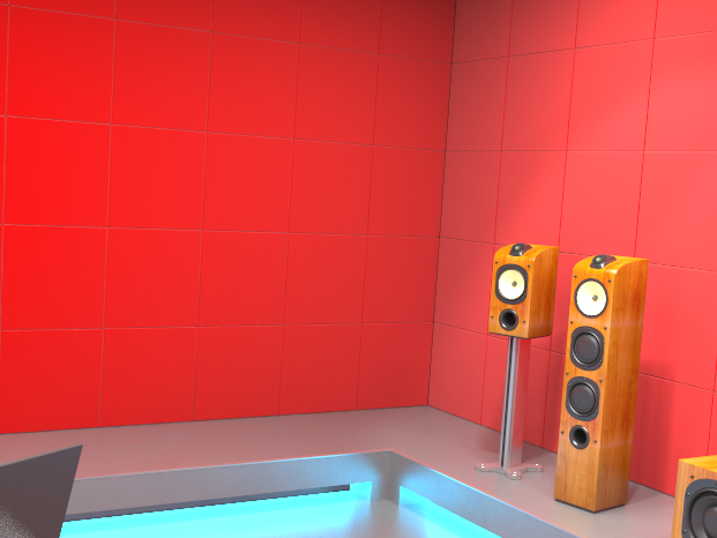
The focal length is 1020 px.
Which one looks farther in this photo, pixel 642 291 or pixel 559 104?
pixel 559 104

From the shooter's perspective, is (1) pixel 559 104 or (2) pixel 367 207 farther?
(2) pixel 367 207

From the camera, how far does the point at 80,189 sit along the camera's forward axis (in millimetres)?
4867

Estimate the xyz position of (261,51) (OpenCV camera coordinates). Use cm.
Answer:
(-50, -112, 530)

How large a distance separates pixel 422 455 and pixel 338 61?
2.14 meters

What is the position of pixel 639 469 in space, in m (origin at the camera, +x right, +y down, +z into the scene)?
(1.27, 0.91, 4.70)

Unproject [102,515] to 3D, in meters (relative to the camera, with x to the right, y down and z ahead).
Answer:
(-1.13, 1.09, 4.46)

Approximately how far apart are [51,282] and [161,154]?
83 cm

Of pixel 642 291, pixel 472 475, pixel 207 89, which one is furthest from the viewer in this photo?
pixel 207 89

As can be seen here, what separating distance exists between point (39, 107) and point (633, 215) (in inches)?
110

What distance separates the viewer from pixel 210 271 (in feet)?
17.3

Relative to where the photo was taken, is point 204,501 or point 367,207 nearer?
point 204,501

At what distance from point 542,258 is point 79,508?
2277 mm

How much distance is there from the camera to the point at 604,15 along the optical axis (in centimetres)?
492

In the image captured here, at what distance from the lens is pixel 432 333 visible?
19.9 feet

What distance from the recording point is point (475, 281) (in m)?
5.73

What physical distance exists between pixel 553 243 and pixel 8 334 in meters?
2.70

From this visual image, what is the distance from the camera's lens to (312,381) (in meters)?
5.66

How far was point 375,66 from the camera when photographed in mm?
5668

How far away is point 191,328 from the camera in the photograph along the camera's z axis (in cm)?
524

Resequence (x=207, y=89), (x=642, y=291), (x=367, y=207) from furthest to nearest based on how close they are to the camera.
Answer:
(x=367, y=207) → (x=207, y=89) → (x=642, y=291)

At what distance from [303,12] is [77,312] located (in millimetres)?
1953

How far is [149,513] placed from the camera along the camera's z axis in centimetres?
456
